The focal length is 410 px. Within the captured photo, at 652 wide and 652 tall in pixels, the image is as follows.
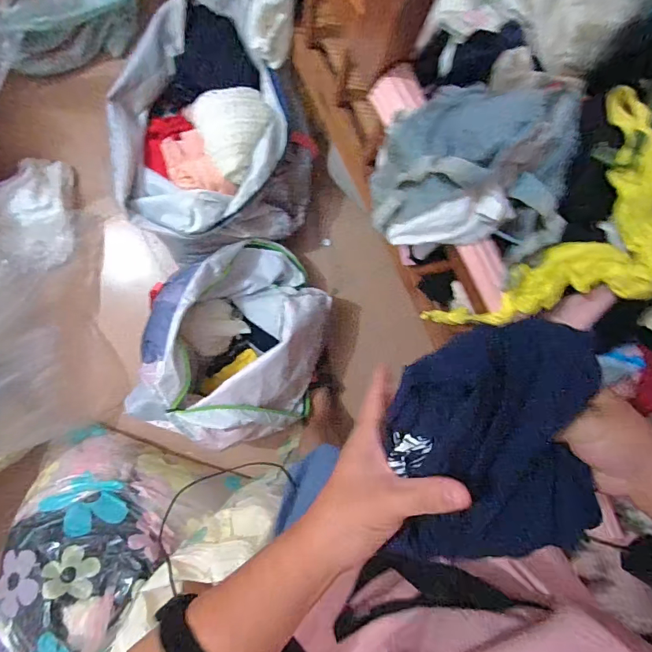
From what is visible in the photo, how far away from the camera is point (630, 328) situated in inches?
24.54

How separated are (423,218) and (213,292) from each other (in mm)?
734

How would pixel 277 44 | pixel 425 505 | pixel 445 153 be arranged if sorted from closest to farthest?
pixel 425 505 < pixel 445 153 < pixel 277 44

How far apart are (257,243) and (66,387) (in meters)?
0.663

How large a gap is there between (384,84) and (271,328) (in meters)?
0.669

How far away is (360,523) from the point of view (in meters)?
0.277

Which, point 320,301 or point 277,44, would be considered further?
point 320,301

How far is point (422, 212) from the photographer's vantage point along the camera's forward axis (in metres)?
0.516

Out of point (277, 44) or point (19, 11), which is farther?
point (19, 11)

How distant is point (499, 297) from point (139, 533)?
98.9 centimetres

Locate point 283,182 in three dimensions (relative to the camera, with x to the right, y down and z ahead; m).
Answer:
(-0.105, -0.354, 1.013)

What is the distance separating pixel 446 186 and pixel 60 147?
127.4 centimetres

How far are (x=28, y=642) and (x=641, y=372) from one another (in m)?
1.259

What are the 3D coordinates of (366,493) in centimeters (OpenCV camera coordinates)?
(2.8, 11.6, 28.4)

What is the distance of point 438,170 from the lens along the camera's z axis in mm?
461

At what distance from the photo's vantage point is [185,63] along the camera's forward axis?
100.5 cm

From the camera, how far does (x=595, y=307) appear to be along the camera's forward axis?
0.560m

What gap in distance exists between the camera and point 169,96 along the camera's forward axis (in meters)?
1.026

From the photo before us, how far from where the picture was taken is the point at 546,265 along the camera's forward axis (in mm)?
515

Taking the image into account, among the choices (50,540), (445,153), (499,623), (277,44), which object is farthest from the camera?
(50,540)

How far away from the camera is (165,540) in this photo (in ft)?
3.351

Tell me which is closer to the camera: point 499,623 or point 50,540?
point 499,623

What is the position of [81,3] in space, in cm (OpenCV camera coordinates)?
(-62.0, -81.8, 104.0)
